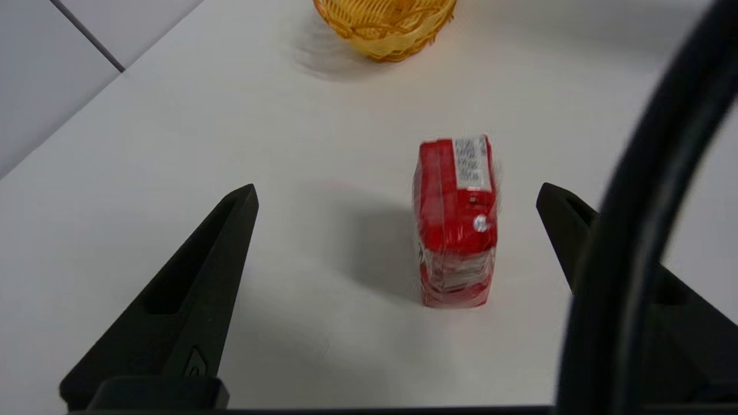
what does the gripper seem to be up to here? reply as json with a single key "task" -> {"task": "picking up the red packet"}
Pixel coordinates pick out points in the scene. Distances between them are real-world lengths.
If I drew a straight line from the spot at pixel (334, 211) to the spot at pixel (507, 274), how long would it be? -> 11.4 cm
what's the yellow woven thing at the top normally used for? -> holding small items
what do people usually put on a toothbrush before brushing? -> toothpaste
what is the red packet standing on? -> a white tabletop
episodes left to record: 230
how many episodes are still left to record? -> 230 episodes
